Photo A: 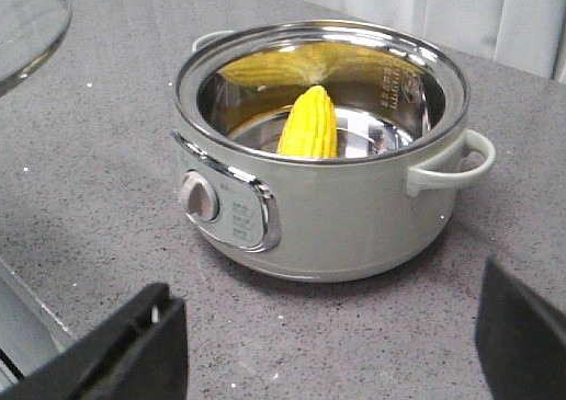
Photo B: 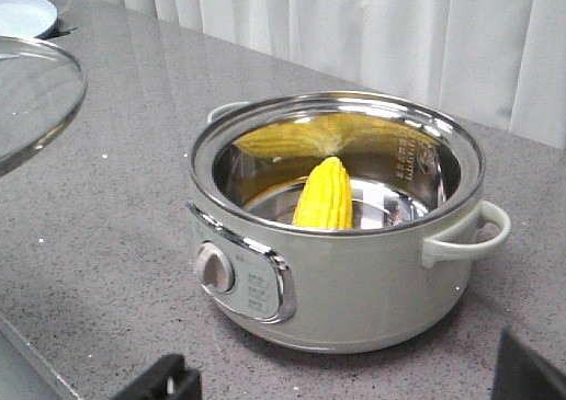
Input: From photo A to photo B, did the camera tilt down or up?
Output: up
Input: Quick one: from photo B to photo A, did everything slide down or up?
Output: up
